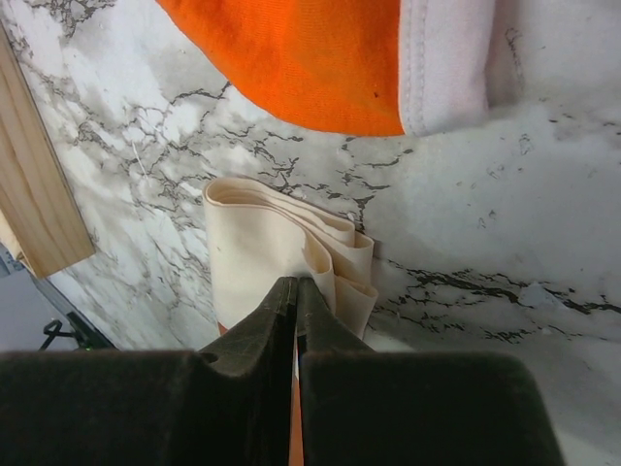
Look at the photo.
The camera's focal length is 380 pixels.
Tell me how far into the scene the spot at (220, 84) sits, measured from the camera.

~13.6 cm

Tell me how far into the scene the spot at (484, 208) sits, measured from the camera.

~9.4 cm

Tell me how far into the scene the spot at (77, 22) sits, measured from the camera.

~18.2 cm

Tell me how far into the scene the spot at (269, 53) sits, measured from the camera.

~10.9 cm

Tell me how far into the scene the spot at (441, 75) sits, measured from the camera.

~7.5 cm

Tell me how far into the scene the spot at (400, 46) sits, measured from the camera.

~7.7 cm

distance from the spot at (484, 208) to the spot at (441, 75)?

~3.5 cm

